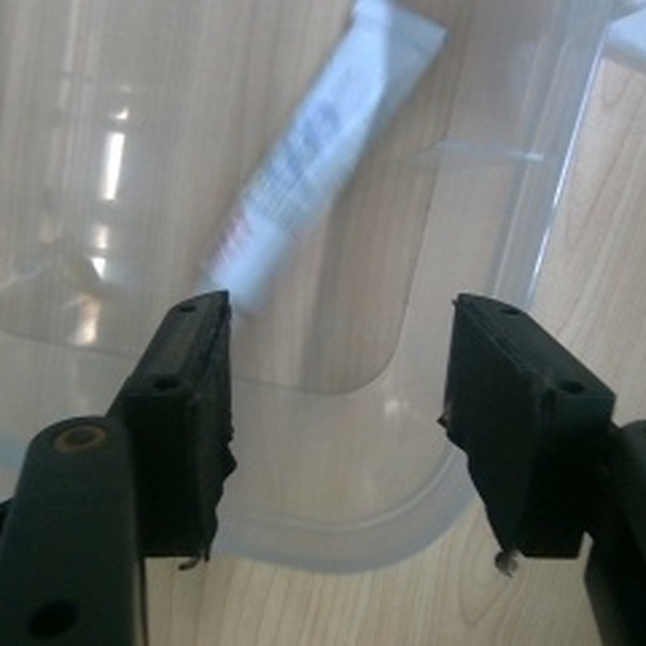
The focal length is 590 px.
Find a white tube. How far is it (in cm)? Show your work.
Location: (324, 149)
Edge pixels: (281, 136), (347, 176)
Span in pixels = sqrt((347 - 281)^2 + (176 - 136)^2) = 77 px
True span ≈ 2.8 cm
Distance = focal length * true span / span in pixels = 590 * 2.8 / 77 = 21.5 cm
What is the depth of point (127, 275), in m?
0.229
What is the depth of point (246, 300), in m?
0.228
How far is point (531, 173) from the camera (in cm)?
21.0
